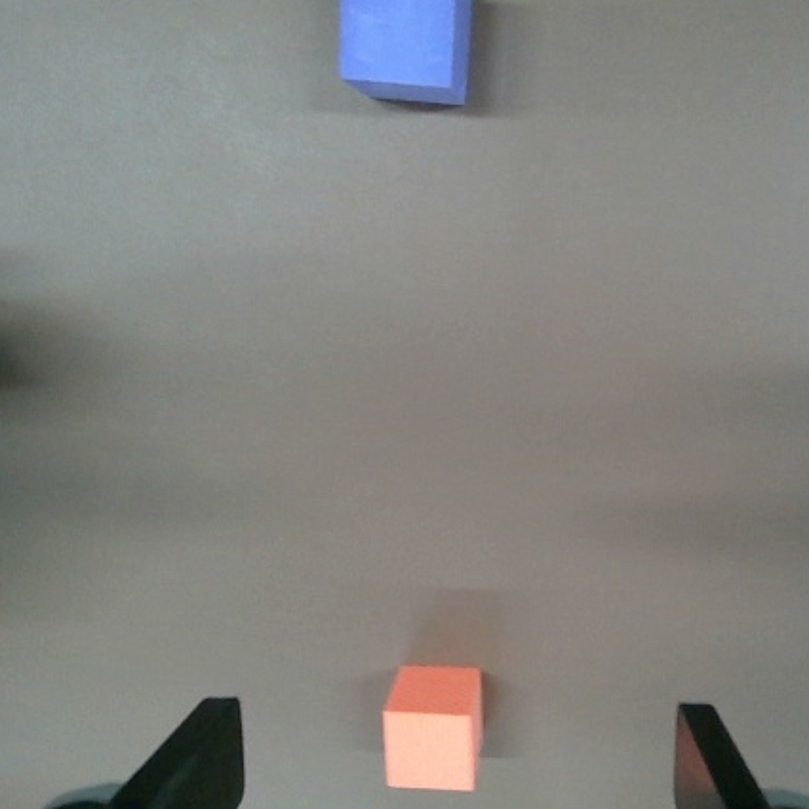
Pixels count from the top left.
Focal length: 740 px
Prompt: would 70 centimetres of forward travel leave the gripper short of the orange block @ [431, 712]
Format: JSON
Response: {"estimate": false}

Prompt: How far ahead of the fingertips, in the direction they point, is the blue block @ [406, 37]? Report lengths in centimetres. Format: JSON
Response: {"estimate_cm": 24.6}

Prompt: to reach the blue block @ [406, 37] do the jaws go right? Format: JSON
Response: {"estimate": false}

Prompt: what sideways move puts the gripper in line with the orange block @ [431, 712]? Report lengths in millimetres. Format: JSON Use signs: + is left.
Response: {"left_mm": 44}

